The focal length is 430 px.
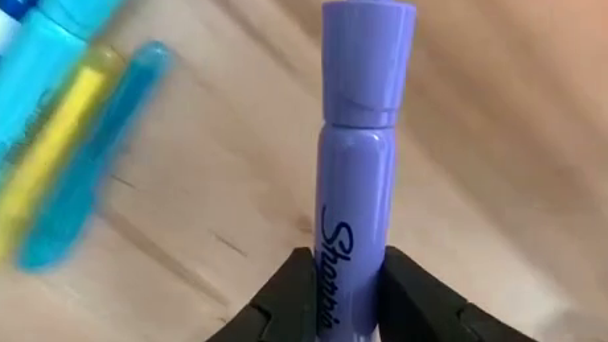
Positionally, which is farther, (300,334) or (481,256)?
(481,256)

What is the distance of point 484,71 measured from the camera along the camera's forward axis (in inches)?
5.97

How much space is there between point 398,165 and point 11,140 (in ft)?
0.427

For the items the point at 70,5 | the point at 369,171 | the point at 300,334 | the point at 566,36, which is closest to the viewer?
the point at 300,334

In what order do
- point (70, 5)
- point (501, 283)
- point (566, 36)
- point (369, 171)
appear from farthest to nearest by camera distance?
point (501, 283), point (566, 36), point (70, 5), point (369, 171)

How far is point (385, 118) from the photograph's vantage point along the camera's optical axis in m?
0.085

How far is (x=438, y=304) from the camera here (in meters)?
0.073

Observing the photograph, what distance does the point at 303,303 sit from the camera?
0.242ft

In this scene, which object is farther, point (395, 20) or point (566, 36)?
point (566, 36)

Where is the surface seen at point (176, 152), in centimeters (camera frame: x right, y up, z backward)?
(-4.5, 0.6, -15.3)

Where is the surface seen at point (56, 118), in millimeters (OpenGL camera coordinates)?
(-80, 17, -140)

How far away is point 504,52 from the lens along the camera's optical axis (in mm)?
150

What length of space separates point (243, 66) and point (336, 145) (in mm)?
74

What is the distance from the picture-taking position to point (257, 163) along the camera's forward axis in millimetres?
155

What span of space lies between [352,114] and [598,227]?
0.464ft

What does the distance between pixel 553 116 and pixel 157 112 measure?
14.2 centimetres

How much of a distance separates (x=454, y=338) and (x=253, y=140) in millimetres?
106

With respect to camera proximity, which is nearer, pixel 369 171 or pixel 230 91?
pixel 369 171

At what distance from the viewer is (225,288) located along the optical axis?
0.551 ft

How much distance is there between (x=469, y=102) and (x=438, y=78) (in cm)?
1.5

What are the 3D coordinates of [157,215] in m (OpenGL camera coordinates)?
(-0.054, -0.017, -0.158)

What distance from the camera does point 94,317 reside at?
0.168m

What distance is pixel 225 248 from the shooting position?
0.538 feet
